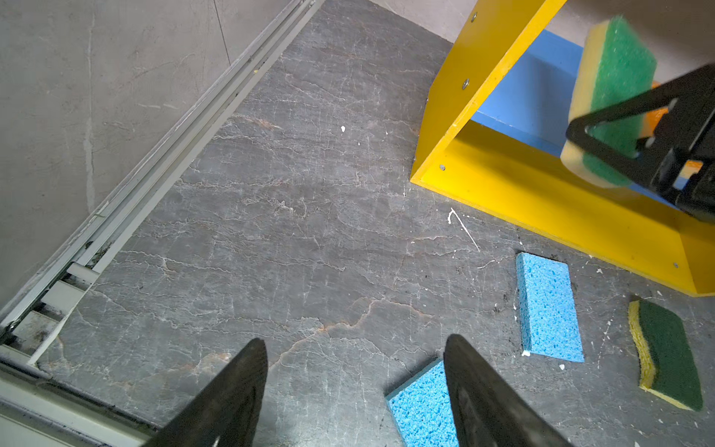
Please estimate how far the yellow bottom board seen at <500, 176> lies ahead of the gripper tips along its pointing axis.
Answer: 32.2 cm
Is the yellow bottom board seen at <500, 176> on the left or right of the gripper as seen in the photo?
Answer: right
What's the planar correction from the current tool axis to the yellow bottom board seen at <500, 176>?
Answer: right 23.7 cm and down 4.5 cm
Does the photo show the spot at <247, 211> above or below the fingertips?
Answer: above
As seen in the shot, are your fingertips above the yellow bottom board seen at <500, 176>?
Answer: no
